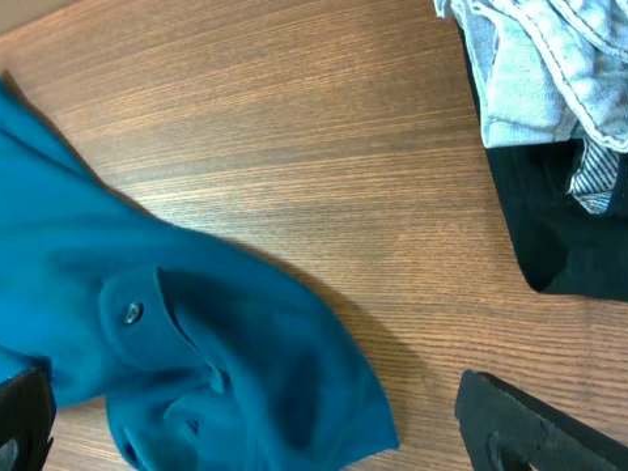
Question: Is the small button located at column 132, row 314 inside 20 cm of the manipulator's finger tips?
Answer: Yes.

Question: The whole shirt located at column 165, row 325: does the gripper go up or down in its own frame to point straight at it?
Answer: Down.

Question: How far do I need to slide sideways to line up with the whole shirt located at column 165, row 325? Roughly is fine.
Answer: Left: 5 cm.

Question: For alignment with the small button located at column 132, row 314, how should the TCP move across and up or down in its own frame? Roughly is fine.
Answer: Left: 6 cm, down: 5 cm.

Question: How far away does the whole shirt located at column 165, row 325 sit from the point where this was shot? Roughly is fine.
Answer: 20 cm.

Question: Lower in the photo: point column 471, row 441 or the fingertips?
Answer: Point column 471, row 441.

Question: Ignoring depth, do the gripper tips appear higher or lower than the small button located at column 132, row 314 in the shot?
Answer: Lower.

